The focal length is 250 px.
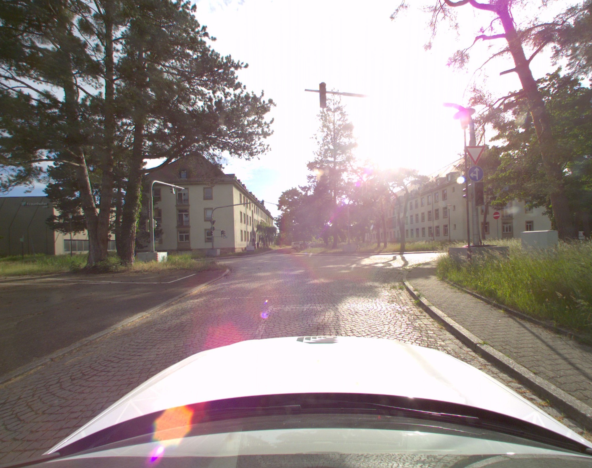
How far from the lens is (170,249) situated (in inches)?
1673

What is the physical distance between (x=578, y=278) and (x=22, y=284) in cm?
1688

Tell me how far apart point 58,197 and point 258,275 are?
114 feet

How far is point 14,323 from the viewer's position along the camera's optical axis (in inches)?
216

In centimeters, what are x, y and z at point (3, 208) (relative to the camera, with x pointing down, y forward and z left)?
(-394, 4321, 4632)

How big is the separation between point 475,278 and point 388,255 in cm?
1738

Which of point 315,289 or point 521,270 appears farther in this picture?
point 315,289

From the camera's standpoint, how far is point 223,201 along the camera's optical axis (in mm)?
42632

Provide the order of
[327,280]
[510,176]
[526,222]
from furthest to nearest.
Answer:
1. [526,222]
2. [510,176]
3. [327,280]

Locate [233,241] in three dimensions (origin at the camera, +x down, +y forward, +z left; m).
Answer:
(1.34, 42.43, 10.32)

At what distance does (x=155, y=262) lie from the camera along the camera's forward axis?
698 inches

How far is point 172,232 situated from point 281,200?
2063cm

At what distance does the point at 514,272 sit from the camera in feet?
18.0

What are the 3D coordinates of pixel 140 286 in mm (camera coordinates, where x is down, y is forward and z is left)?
(1947, 9672, 5790)

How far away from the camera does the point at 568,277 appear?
13.3 feet

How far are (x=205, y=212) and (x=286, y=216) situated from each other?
14793 mm

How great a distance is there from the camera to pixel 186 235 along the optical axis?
4686cm

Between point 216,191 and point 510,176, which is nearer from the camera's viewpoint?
point 510,176

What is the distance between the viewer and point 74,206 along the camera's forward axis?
3328cm

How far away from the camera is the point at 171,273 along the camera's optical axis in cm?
1335

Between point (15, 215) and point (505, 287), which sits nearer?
point (505, 287)

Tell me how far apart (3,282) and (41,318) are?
8571 mm

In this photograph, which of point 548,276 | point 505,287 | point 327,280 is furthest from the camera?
point 327,280
